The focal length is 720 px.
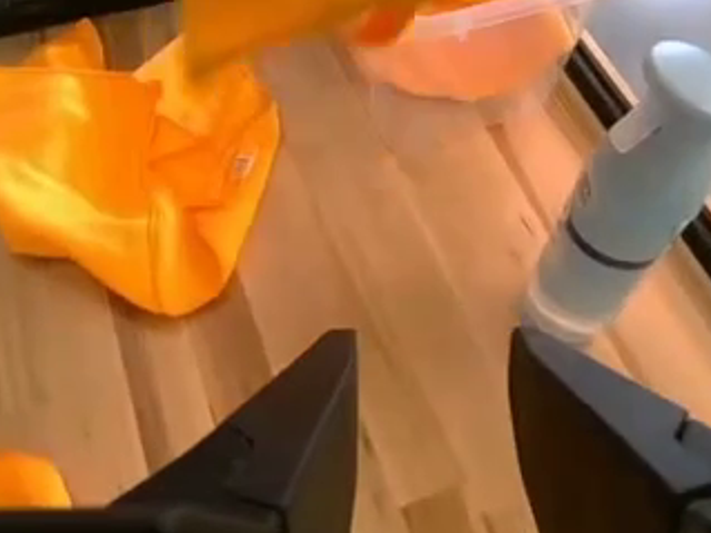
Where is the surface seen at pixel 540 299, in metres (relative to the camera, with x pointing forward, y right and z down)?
(0.452, 0.116, 0.021)

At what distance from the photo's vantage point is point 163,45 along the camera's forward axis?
24.28 inches

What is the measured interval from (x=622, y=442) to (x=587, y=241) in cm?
32.3

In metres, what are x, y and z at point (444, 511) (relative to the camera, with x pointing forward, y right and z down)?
(0.435, 0.053, 0.145)

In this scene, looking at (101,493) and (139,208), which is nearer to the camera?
(101,493)

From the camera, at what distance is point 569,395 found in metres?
0.081

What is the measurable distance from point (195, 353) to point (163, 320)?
0.033 metres

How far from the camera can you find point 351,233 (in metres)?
0.531

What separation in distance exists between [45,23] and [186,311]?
311 millimetres

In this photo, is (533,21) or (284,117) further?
(284,117)

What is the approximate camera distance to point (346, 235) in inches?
20.84

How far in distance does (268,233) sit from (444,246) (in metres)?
0.128

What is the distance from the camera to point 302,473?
0.064 metres

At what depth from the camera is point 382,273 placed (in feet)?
1.688

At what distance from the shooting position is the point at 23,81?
1.814 feet

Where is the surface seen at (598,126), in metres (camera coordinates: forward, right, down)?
(0.593, 0.203, -0.117)

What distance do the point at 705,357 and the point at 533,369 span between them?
457mm

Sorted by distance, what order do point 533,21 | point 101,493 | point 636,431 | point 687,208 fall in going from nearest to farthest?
point 636,431 → point 687,208 → point 101,493 → point 533,21

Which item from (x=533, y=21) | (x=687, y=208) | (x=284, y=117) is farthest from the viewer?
(x=284, y=117)

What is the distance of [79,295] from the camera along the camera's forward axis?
49.6 cm

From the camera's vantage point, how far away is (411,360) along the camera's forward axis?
19.03 inches

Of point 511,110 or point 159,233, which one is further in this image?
point 511,110

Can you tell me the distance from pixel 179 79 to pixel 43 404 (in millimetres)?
265
